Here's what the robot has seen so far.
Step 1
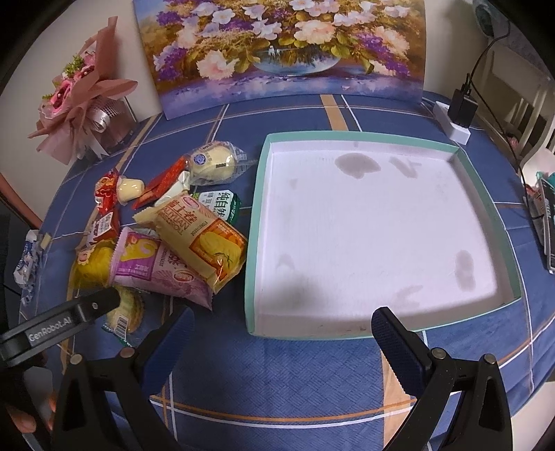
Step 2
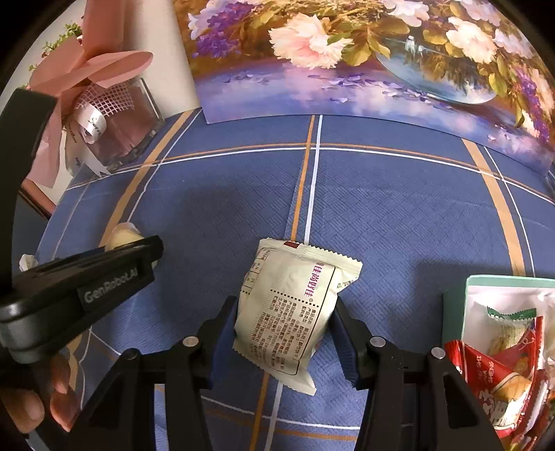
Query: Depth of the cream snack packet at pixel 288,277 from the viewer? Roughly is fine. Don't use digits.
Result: One hundred ten millimetres
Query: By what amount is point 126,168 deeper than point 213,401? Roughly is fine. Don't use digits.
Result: One hundred fifty-six millimetres
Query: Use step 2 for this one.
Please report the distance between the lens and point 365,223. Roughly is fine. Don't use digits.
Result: One hundred forty-seven millimetres
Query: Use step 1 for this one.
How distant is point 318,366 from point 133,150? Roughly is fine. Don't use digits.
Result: Five hundred fourteen millimetres
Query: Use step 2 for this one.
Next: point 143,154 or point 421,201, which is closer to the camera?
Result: Point 421,201
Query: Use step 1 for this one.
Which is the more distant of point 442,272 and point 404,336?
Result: Point 442,272
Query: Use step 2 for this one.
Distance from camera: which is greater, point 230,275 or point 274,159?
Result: Point 274,159
